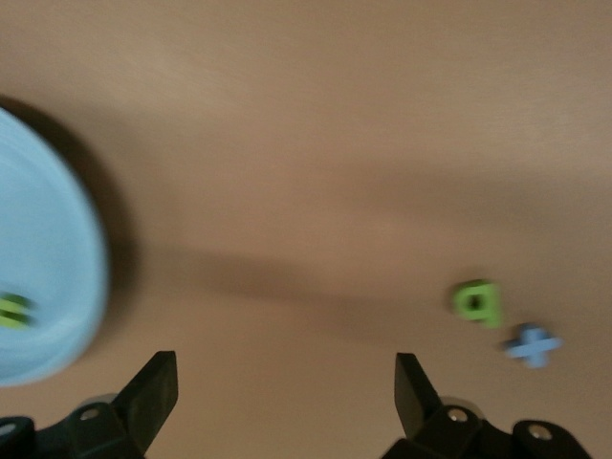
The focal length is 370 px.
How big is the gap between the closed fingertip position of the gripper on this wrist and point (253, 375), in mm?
117

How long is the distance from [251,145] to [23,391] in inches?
10.40

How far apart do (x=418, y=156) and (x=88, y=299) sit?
0.743ft

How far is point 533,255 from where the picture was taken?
0.769 feet

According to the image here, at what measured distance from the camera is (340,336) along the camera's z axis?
0.843ft

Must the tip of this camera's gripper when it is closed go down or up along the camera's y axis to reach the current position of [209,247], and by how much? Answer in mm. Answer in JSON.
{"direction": "up", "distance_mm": 53}

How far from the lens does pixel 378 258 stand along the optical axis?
0.788 ft

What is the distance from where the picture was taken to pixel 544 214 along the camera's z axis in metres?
0.23

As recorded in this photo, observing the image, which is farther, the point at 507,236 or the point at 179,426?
the point at 179,426

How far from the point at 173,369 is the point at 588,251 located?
0.817ft

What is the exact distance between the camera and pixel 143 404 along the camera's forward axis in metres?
0.12

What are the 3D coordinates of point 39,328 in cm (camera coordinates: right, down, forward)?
(-19.1, 6.7, 26.0)

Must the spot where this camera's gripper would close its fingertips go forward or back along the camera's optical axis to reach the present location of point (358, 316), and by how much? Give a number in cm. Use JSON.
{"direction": "forward", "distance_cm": 8.8}

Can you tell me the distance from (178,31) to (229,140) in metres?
0.07

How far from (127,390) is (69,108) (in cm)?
18.9

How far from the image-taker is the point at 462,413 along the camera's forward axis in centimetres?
10.4

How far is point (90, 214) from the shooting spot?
217 millimetres

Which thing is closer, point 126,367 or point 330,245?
point 330,245

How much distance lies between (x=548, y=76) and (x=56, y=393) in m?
0.40

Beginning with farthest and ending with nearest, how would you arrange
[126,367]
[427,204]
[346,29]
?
[126,367], [427,204], [346,29]

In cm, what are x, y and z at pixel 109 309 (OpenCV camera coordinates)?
(-14.1, 5.4, 26.1)

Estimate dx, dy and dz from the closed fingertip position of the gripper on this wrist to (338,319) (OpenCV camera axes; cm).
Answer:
(3.1, -0.3, 8.9)

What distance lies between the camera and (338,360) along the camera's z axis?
0.26m

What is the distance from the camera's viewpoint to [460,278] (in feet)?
0.79

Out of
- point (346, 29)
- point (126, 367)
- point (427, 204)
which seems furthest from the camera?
point (126, 367)

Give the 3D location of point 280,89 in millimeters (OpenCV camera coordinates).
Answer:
(-17, -84, 216)

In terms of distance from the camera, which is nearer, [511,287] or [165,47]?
[165,47]
